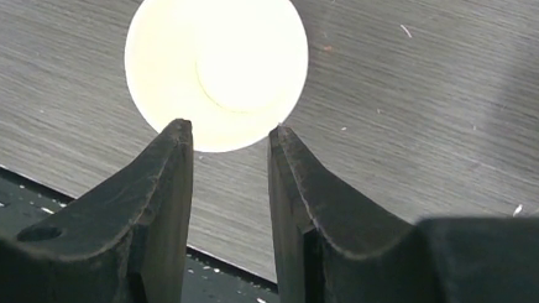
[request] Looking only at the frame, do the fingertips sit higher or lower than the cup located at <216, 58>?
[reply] Lower
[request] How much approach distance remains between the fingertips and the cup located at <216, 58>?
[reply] Around 14.2 cm
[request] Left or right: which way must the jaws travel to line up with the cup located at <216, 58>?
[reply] Left
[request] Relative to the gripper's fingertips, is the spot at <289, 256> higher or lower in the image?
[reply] Lower
